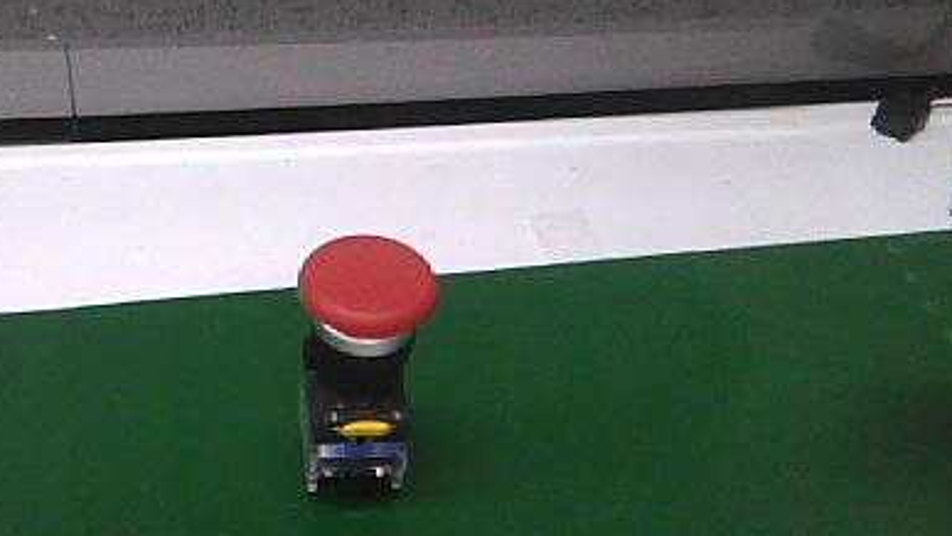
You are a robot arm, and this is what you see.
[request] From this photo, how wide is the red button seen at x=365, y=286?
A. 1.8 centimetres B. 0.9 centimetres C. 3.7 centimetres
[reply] C
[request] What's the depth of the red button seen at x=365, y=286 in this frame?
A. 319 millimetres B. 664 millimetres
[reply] A
